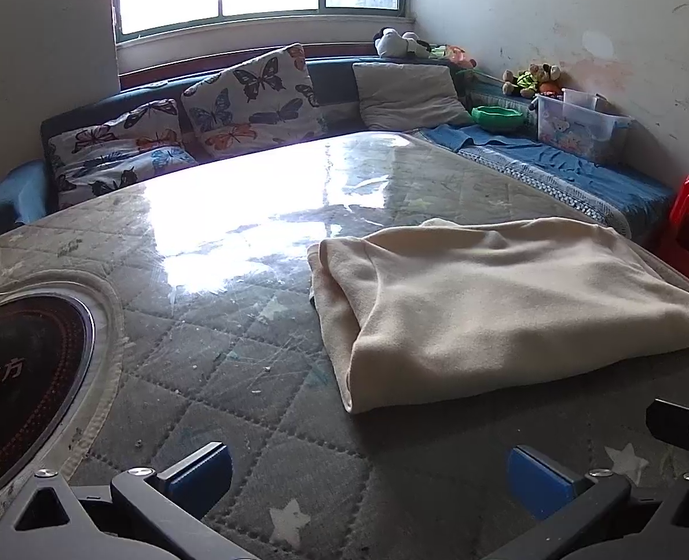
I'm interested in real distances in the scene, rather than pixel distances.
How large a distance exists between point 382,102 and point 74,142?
1.484 meters

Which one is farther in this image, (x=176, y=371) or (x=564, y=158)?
(x=564, y=158)

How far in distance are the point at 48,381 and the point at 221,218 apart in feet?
0.750

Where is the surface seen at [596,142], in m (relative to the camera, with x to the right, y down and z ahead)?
(1.086, -0.649, 1.592)

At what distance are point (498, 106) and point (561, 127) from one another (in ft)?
1.639

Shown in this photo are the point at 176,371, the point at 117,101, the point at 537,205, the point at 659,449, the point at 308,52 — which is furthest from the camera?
the point at 308,52

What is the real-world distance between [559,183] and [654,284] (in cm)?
130.4

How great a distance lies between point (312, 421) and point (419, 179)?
1.147 ft

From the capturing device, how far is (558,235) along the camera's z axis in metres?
0.321

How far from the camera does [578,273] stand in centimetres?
26.8

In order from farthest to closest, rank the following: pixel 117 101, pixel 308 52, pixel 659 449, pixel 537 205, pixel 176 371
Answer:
pixel 308 52, pixel 117 101, pixel 537 205, pixel 176 371, pixel 659 449

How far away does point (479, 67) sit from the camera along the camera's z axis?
2.404 m

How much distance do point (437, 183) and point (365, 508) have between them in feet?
1.261

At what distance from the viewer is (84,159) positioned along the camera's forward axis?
58.75 inches

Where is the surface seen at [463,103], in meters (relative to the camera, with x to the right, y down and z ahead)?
(0.667, -1.049, 2.283)

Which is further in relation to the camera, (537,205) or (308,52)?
(308,52)

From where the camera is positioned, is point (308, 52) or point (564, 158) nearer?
point (564, 158)

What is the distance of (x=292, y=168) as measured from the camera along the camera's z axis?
524mm

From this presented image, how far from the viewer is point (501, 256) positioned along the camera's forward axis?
0.290 metres

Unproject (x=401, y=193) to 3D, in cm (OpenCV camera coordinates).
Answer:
(5.9, -9.2, 44.2)

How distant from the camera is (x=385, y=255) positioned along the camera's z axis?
288 mm

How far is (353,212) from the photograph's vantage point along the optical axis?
0.400m

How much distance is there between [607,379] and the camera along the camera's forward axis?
0.701 ft
